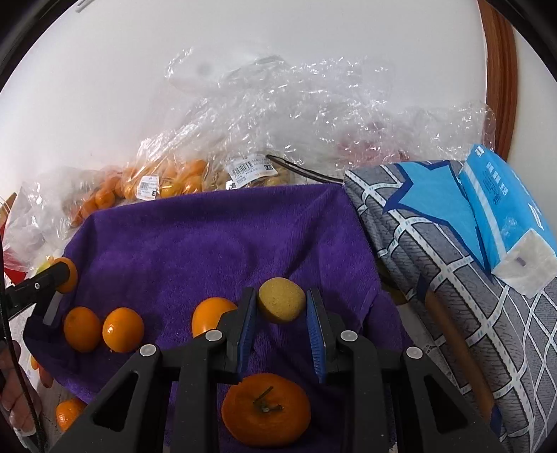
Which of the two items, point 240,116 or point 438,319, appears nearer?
point 438,319

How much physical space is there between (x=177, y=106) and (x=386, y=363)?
0.399 metres

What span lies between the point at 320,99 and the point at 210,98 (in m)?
0.165

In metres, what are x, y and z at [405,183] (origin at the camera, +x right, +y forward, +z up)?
(0.114, 0.171, 0.040)

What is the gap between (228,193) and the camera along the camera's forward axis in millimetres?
210

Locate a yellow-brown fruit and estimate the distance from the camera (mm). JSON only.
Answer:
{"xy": [282, 304], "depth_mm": 109}

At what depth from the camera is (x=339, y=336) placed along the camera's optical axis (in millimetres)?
75

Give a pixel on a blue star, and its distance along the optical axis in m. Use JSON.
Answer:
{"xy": [440, 195], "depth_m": 0.166}

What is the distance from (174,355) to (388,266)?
0.504 feet

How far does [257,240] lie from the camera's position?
19.2cm

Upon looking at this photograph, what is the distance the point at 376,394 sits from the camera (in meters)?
0.044

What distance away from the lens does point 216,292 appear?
0.517 feet

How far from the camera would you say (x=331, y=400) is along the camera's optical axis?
3.52 inches

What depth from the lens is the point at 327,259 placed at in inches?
6.19

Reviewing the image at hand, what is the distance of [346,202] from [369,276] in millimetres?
78

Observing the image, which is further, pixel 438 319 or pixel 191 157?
pixel 191 157

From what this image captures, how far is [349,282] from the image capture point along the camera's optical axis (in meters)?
0.126

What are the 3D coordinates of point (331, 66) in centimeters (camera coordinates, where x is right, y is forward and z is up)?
(7.2, 23.6, 22.2)

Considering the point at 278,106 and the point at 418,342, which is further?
the point at 278,106
